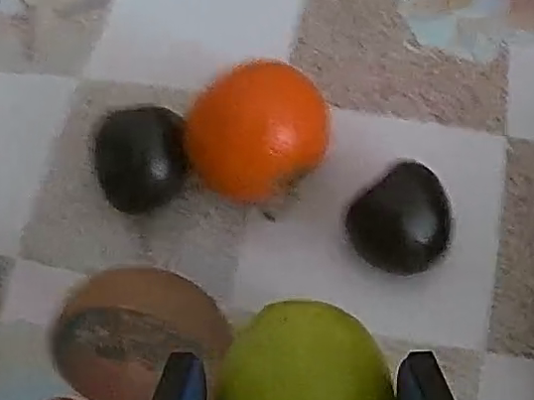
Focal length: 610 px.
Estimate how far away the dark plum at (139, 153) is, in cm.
15.7
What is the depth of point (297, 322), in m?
0.123
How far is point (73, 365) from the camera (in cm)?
15.2
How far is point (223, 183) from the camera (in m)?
0.144
